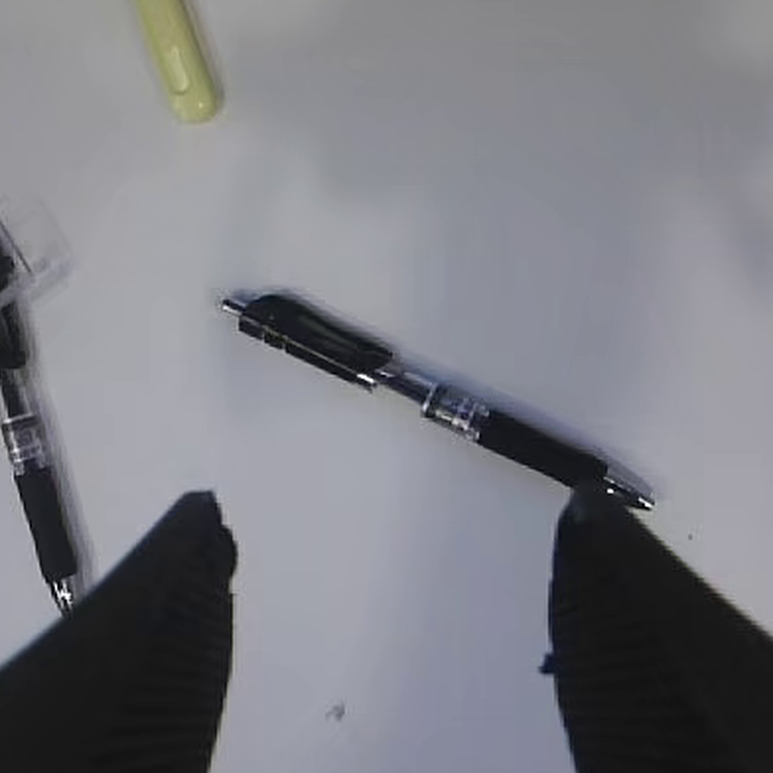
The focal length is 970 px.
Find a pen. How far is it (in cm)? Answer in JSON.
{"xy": [277, 320], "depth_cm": 30.9}
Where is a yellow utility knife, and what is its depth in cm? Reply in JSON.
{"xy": [188, 79], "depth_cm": 31.4}
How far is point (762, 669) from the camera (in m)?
0.078
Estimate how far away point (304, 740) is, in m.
0.324
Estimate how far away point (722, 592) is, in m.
0.287
